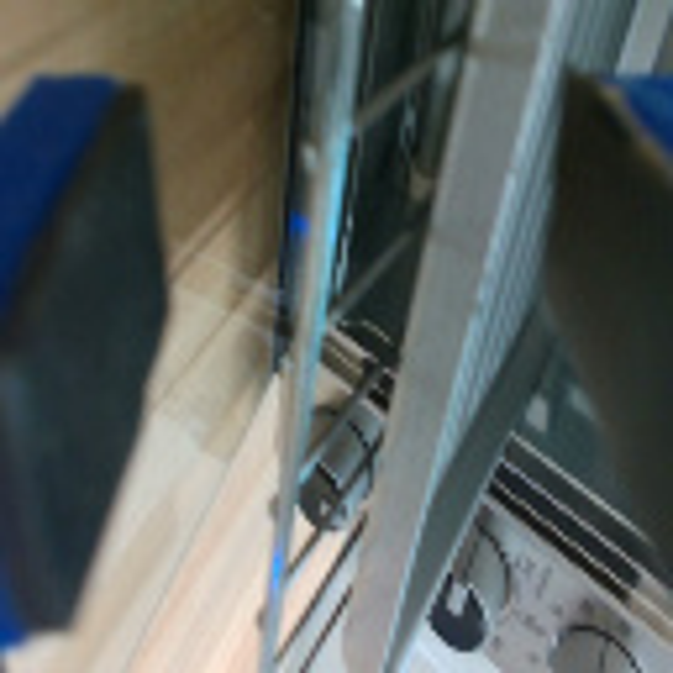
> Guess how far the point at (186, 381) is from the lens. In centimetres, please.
It's 26.3 centimetres away.
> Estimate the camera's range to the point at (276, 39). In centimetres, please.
The point at (276, 39) sits about 23.0 centimetres away.
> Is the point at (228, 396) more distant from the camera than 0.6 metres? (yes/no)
No
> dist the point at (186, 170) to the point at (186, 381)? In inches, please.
I get 3.0 inches.
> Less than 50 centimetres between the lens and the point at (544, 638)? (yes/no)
Yes
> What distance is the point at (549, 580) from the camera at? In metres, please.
The point at (549, 580) sits about 0.268 metres away.
